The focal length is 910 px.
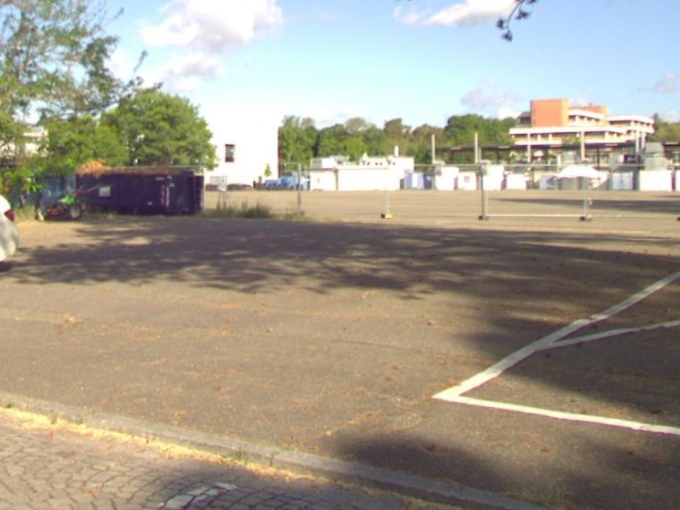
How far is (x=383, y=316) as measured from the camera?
9.72m

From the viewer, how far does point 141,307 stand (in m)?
10.2

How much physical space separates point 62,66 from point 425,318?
19.7 meters

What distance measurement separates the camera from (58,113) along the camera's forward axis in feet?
89.5

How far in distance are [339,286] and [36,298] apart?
153 inches

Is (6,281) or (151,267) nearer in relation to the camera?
(6,281)

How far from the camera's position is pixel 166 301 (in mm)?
10733

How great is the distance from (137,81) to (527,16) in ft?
47.3

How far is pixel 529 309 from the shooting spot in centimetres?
1024

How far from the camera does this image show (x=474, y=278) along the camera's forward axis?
12871 mm

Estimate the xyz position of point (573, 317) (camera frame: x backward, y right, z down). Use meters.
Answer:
(-9.85, 2.27, 0.58)

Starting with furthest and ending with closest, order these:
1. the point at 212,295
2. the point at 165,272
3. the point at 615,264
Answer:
the point at 615,264
the point at 165,272
the point at 212,295

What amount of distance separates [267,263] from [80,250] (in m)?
4.61

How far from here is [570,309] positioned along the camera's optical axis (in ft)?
33.8

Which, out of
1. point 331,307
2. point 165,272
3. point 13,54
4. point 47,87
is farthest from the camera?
point 13,54

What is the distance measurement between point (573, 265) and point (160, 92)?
14.0 metres

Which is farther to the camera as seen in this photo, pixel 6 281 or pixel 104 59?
pixel 104 59

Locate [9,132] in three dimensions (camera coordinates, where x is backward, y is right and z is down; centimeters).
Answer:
(-2327, -886, -315)

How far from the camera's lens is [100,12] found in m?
25.8

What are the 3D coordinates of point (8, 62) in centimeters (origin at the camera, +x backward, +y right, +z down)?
(-2694, -1034, -581)

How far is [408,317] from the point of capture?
9.87 meters

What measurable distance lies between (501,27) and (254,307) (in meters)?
4.97

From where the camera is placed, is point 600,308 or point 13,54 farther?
point 13,54
